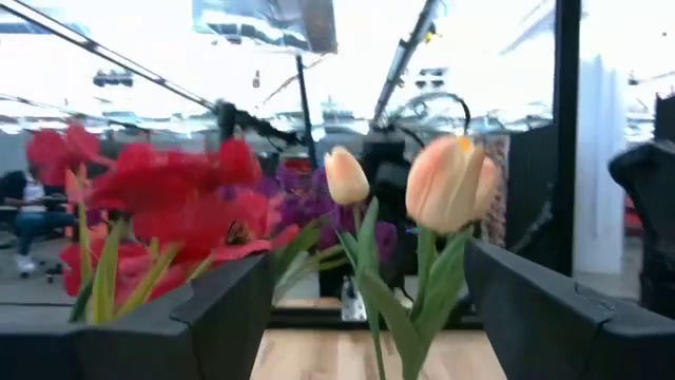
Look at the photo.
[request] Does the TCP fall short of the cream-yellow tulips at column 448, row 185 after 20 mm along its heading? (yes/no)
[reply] Yes.
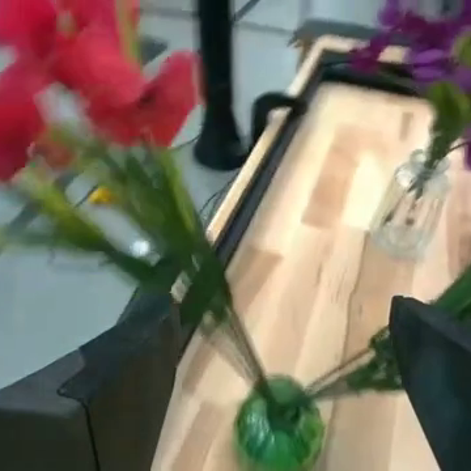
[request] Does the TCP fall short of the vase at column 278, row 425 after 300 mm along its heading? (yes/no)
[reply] No.
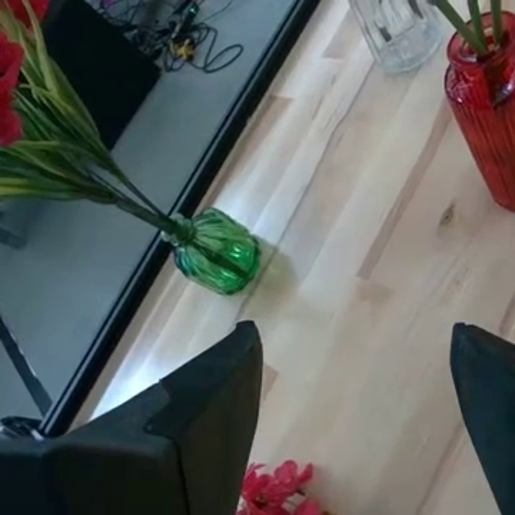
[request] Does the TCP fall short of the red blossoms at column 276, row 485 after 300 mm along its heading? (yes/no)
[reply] No.
